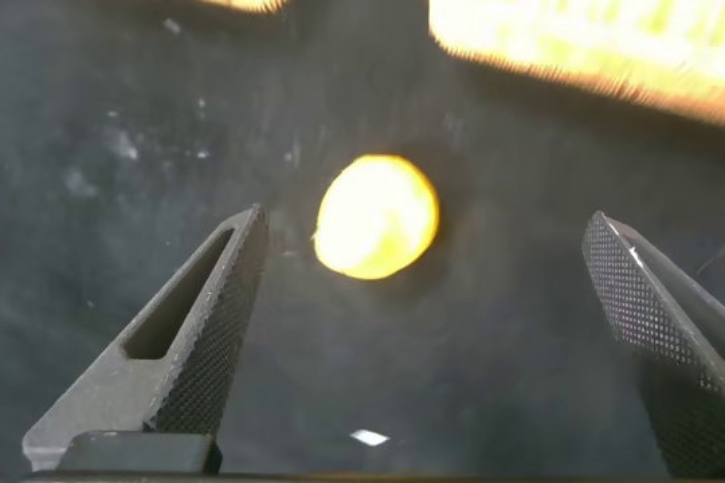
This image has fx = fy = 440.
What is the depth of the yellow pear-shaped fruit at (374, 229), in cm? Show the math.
True size ≈ 7.1 cm
Opposite edges: (358, 277), (398, 158)
Size in pixels = √((398 − 358)² + (277 − 158)²) = 126 px
Distance = focal length × true size ÷ size in pixels = 440 × 7.1 ÷ 126 = 24.8 cm
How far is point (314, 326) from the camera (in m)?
0.304
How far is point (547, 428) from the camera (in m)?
0.281
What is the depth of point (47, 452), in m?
0.064
